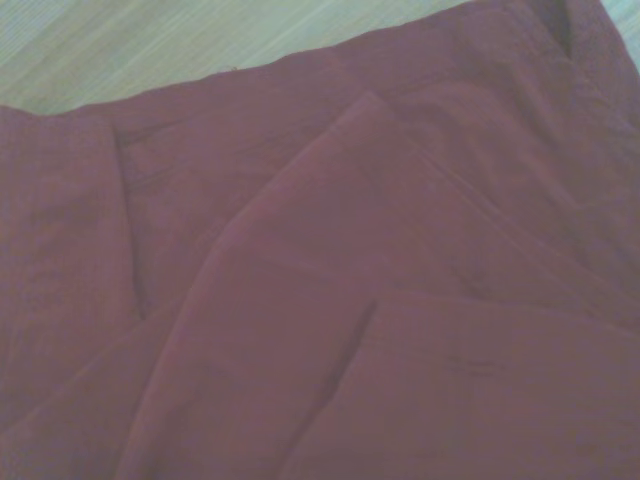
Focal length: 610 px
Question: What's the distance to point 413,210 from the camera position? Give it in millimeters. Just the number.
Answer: 219

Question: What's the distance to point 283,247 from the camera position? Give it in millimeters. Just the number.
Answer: 225

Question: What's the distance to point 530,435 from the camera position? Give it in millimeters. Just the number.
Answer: 191

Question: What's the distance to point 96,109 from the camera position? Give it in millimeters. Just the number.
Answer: 267

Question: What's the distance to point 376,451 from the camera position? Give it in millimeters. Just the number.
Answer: 203

